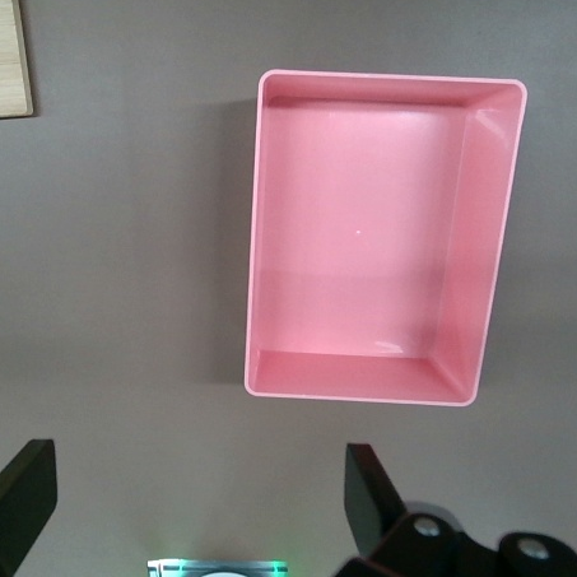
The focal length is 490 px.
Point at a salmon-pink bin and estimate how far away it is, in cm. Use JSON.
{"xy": [382, 172], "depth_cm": 55.4}
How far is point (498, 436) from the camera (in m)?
0.622
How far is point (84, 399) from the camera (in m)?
0.633
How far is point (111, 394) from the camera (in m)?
0.630
